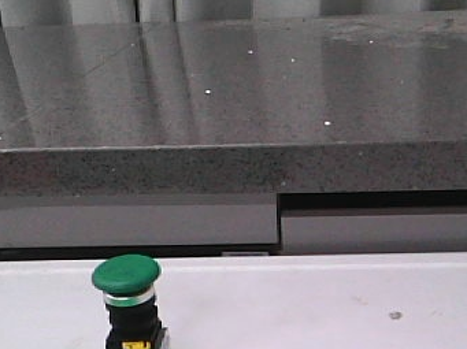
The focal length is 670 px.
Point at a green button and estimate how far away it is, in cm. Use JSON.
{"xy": [126, 274], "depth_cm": 37.7}
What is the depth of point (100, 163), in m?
0.51
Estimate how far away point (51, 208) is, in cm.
54.7
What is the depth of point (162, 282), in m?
0.52
